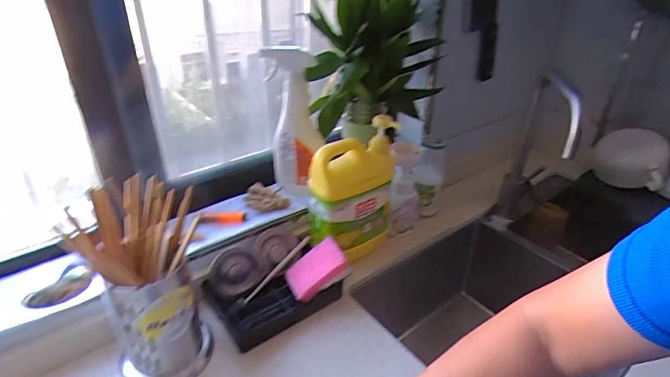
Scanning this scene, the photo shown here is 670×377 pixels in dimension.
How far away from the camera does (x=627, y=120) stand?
105.0 cm

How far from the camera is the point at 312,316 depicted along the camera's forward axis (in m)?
0.626

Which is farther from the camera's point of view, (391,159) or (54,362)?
(391,159)

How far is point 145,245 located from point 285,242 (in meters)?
0.244

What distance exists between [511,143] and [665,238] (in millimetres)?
865

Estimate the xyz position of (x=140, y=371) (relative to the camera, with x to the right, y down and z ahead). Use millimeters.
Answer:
(-246, 232, 529)

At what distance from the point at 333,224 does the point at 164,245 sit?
25.5 centimetres

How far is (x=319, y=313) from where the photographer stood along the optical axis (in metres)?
0.633

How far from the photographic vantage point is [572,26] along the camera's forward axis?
1.044 meters

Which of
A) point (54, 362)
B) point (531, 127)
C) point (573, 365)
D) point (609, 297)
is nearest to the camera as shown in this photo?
point (609, 297)

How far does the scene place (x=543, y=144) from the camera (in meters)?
0.869

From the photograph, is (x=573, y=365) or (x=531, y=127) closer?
(x=573, y=365)

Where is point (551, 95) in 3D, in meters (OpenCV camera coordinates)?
(0.430, -0.185, 0.830)

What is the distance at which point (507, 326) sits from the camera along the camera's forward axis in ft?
1.205

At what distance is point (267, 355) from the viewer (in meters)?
0.576

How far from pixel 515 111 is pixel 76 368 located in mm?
1015

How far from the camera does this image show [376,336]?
0.607 meters

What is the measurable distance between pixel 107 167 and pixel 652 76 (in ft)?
4.078

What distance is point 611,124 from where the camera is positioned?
1.038 meters

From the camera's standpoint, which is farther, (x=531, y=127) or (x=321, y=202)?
(x=531, y=127)

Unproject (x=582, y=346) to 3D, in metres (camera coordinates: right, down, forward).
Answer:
(0.195, 0.125, 0.329)

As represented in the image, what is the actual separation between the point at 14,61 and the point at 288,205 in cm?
43.2

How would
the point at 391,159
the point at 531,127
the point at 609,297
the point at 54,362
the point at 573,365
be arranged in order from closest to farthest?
the point at 609,297
the point at 573,365
the point at 54,362
the point at 391,159
the point at 531,127
